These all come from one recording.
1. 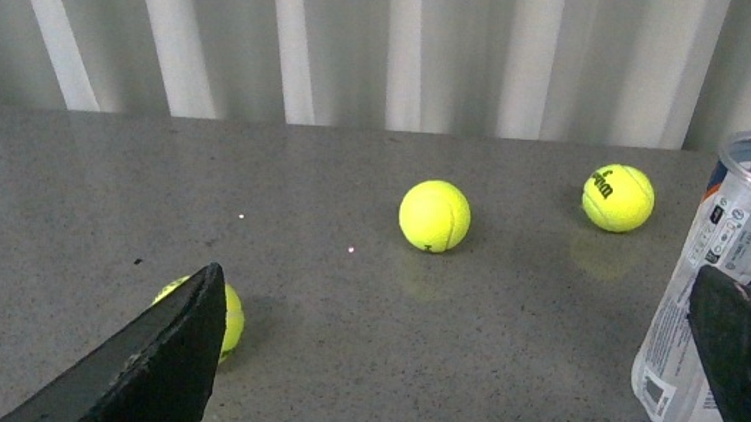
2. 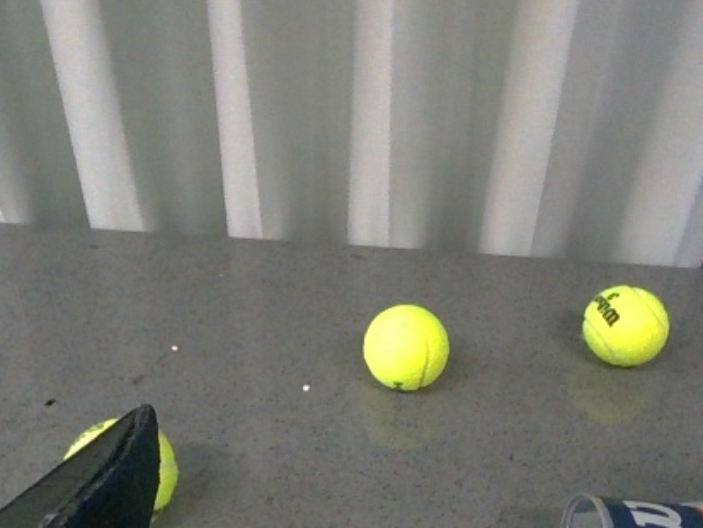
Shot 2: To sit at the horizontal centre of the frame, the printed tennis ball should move left.
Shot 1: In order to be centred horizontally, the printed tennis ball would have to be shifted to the left.
